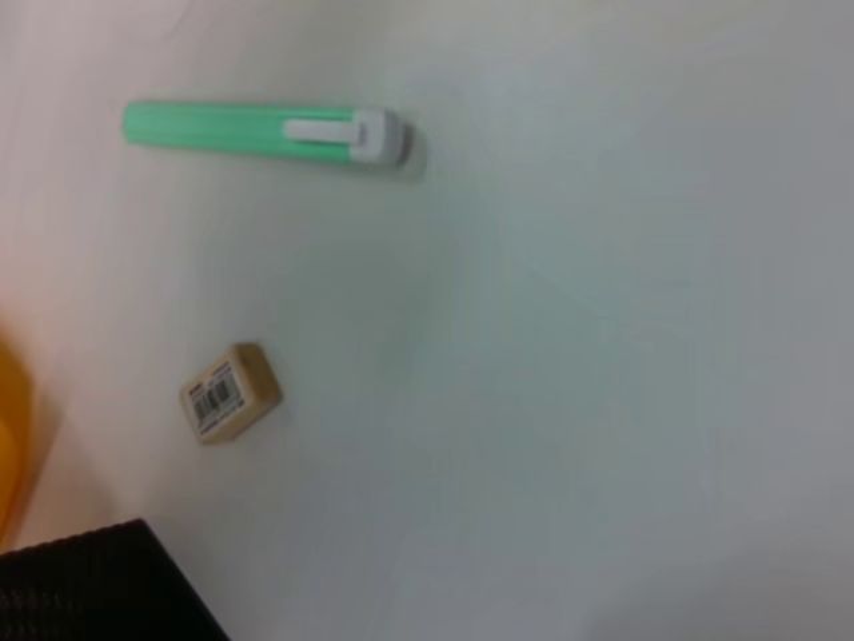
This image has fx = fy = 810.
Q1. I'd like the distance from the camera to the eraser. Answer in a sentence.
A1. Its depth is about 26.1 cm.

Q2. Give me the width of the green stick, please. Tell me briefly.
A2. Best guess: 1.4 cm.

